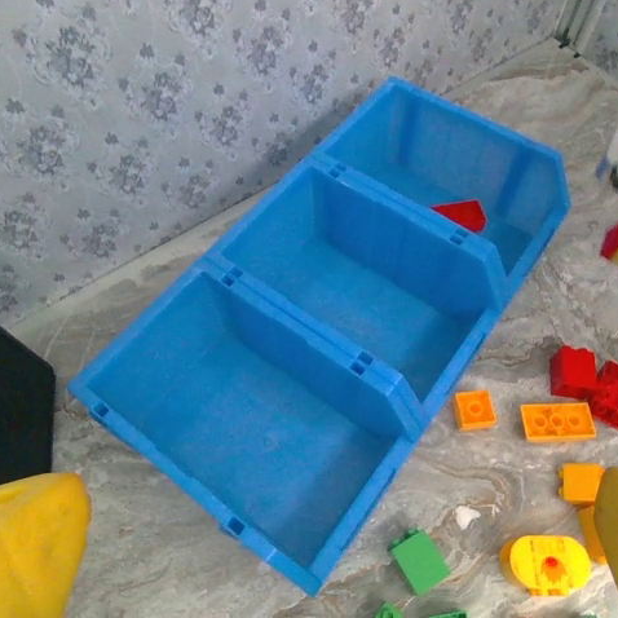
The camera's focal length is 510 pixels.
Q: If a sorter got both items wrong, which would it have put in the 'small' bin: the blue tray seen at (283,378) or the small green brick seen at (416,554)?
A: the blue tray
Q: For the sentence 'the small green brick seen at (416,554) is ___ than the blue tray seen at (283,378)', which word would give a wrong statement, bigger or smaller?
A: bigger
